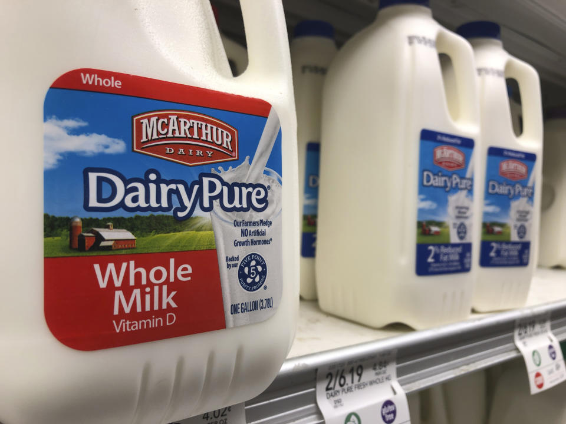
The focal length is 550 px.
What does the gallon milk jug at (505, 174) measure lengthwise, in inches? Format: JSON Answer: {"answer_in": 9.9}
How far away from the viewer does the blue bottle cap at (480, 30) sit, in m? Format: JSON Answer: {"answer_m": 0.508}
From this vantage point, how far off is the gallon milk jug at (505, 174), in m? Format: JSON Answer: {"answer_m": 0.486}
